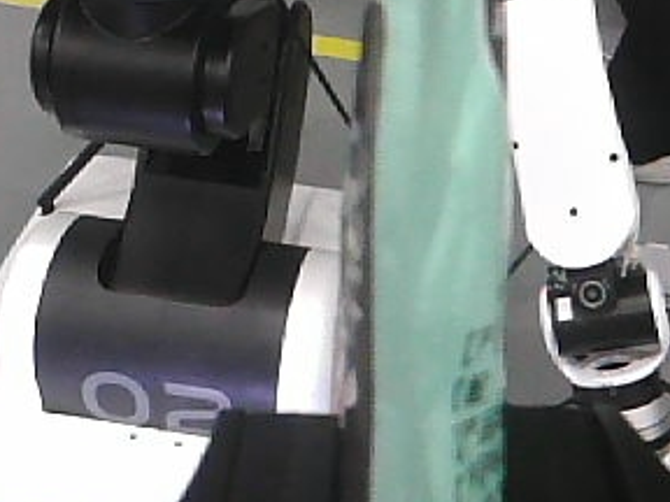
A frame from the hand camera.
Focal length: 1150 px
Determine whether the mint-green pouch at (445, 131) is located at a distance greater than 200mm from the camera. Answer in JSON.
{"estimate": false}

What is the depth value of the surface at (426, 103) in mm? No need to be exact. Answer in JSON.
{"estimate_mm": 81}

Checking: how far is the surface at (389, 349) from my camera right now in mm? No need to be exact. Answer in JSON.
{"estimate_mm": 82}

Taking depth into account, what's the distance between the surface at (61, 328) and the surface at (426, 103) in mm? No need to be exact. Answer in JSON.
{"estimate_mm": 959}

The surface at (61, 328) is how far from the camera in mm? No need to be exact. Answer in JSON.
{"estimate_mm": 1006}

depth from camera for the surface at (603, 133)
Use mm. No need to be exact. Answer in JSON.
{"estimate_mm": 698}

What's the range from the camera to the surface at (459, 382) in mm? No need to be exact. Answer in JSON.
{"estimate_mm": 83}

